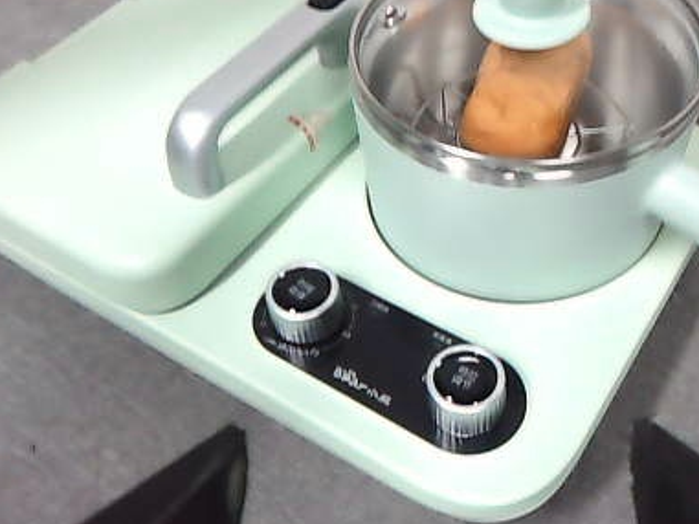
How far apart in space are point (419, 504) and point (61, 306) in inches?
8.98

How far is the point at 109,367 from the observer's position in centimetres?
44.6

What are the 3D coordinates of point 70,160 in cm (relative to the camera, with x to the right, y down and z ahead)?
(-13.4, -4.9, 41.7)

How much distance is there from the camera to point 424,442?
1.107 ft

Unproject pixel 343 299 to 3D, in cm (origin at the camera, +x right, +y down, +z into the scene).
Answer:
(-0.2, 1.7, 37.4)

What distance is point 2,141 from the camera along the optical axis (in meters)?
0.430

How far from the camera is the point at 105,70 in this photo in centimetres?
45.8

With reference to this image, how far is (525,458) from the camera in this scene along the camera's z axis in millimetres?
330

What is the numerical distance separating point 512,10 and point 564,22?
2.2 centimetres

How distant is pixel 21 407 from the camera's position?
437mm

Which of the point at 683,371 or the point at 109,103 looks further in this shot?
the point at 109,103

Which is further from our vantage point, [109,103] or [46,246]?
[109,103]

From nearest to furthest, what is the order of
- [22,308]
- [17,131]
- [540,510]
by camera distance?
[540,510]
[17,131]
[22,308]

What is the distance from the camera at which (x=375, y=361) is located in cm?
36.3

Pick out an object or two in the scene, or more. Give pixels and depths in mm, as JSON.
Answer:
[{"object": "grey bench", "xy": [21, 422], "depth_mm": 431}]

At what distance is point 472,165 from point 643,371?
0.165 m

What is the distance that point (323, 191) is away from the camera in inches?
16.97

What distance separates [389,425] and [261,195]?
13.1cm
